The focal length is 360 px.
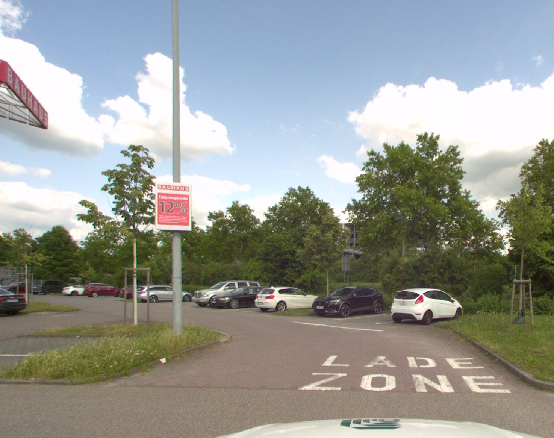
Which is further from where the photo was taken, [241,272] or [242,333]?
[241,272]

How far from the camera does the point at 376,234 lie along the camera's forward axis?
106 ft

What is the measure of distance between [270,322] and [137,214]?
19.9 ft

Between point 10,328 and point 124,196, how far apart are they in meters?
6.82

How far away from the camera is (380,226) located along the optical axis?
31.6m

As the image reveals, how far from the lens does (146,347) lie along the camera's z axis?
8138mm

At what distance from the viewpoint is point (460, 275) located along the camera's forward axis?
2120 centimetres

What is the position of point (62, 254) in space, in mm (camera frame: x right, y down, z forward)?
(-31013, 5899, 64198)

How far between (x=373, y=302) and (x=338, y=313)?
256 cm

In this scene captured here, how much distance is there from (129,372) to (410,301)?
10215 millimetres

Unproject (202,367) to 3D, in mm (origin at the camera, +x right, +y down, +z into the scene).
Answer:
(-1338, 2726, 6962)

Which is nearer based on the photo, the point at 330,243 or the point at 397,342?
the point at 397,342

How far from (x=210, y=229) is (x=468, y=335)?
4880cm

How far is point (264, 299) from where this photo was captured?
68.4 ft

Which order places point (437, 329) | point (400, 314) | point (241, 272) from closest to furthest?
point (437, 329) → point (400, 314) → point (241, 272)

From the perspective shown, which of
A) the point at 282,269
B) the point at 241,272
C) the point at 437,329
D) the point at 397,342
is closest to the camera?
the point at 397,342

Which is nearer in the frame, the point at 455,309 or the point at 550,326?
the point at 550,326

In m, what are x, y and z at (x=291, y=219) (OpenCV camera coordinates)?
(1.86, 0.06, 41.60)

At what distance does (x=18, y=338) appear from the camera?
12244mm

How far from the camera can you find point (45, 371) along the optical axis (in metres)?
6.62

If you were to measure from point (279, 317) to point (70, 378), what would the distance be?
12.0 meters

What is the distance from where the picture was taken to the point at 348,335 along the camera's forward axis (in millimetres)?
10803

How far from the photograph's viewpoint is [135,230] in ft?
43.9
